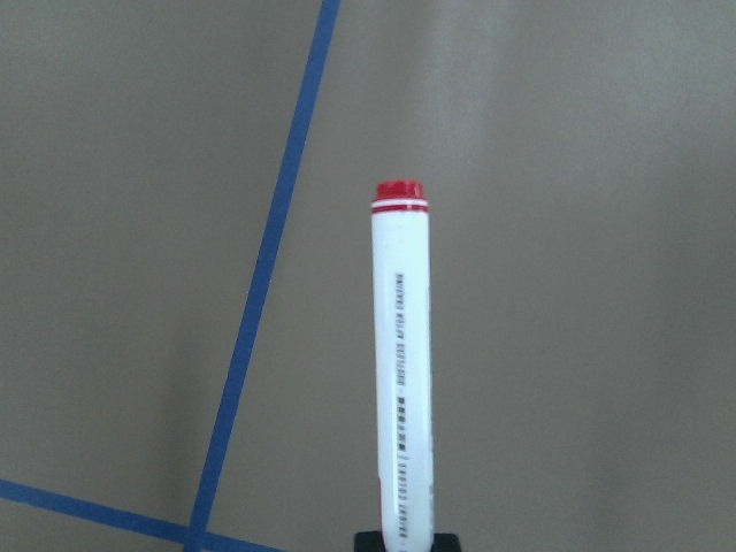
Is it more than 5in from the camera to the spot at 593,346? yes
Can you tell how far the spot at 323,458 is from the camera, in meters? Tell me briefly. The depth of the spot at 323,458 is 0.300m.
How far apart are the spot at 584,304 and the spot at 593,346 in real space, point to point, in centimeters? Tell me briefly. A string stretched from the spot at 584,304 to the spot at 593,346 would measure 2.5cm.
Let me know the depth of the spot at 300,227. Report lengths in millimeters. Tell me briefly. The spot at 300,227 sits 301mm from the camera.
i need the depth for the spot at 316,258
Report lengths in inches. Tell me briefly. The camera is separated from the spot at 316,258 by 11.8in.
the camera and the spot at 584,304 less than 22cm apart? no
